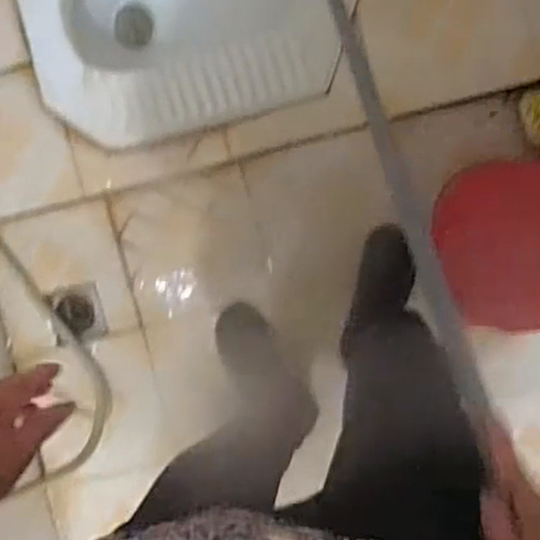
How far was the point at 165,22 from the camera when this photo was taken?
132.6 cm

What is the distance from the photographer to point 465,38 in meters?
1.083

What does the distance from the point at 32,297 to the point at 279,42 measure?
65.1 cm

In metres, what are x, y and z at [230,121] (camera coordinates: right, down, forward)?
(-0.063, -0.248, 1.176)

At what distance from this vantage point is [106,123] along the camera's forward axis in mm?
1209

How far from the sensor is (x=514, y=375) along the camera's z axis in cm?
125.1

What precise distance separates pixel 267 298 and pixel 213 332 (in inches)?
4.60

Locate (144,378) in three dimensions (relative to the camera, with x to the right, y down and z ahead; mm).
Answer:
(-223, 190, 1364)

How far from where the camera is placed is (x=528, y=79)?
1.089 meters

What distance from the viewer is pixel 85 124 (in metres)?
1.211

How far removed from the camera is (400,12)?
108.9 cm

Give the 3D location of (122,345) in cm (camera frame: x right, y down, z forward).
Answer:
(-26.4, 13.1, 135.9)

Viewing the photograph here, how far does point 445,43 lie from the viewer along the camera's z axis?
108.8 centimetres

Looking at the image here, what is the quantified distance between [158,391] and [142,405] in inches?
1.48

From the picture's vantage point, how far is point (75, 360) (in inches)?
54.10

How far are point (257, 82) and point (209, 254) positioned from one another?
33.6cm
